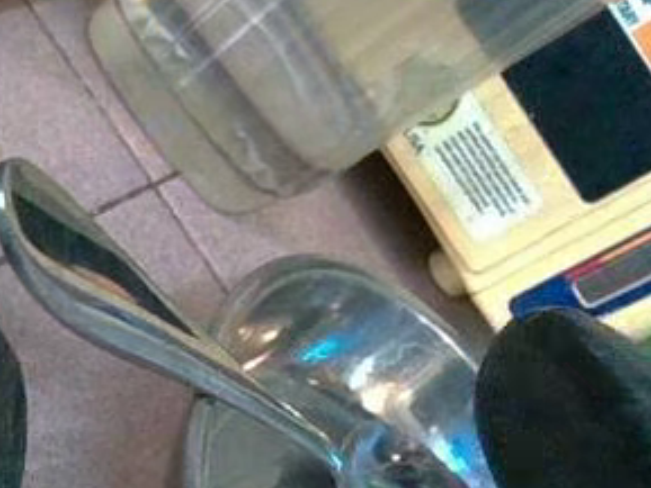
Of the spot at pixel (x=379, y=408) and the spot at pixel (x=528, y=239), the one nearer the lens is the spot at pixel (x=379, y=408).
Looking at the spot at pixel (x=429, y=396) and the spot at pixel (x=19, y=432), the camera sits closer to the spot at pixel (x=19, y=432).
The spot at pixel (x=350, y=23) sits 230 mm from the camera.
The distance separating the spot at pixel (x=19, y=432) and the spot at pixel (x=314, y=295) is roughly 126 mm.
